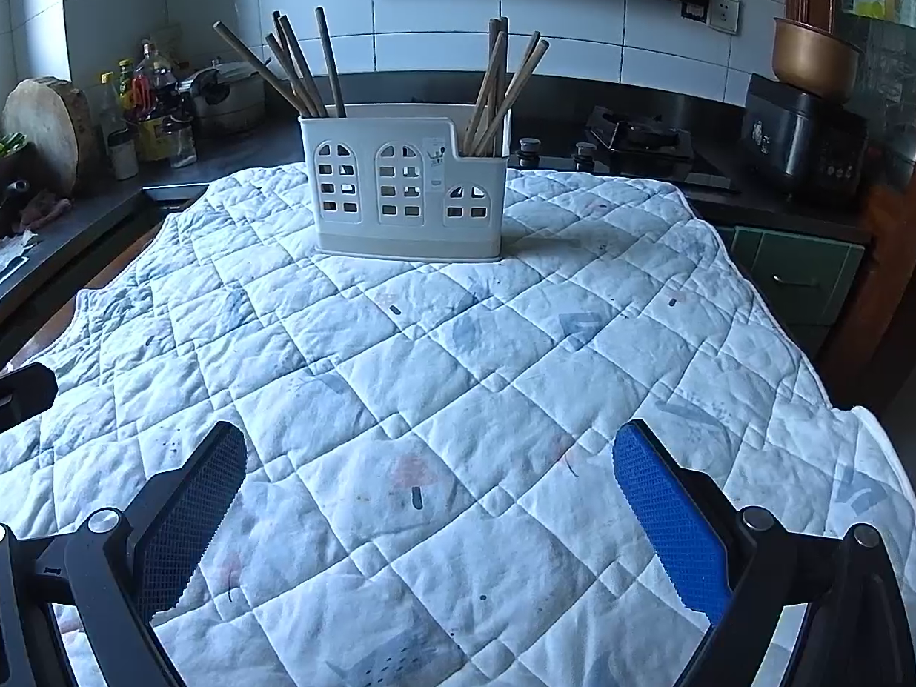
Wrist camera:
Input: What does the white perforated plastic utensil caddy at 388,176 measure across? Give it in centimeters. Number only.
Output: 18.6
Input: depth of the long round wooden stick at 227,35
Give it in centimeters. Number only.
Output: 29.2
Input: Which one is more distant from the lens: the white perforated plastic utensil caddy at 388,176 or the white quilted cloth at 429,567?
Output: white perforated plastic utensil caddy
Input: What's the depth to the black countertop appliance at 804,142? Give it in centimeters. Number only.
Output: 63.9
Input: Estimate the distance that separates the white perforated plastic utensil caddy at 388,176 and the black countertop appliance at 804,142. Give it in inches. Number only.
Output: 33.4
